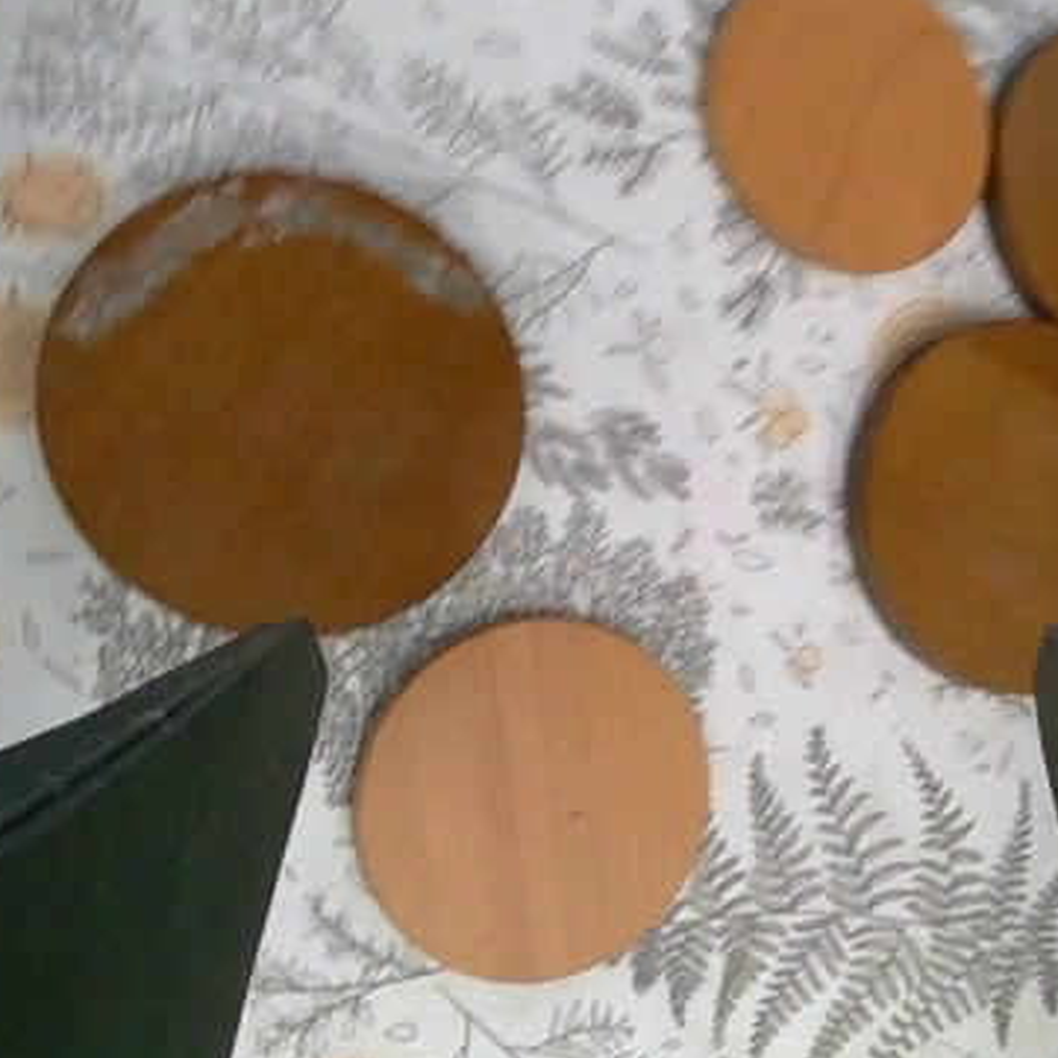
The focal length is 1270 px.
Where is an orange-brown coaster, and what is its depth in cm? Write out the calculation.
Location: (283, 365)
Opposite edges: (39, 402), (521, 402)
Apparent size = 521 − 39 = 482 px
True size ≈ 10.6 cm
Depth = focal length × true size ÷ apparent size = 1270 × 10.6 ÷ 482 = 27.9 cm
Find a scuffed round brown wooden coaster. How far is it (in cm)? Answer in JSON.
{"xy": [844, 107], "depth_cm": 35.4}
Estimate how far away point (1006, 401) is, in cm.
36.5
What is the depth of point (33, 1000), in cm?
8.5
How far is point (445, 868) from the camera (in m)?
0.303
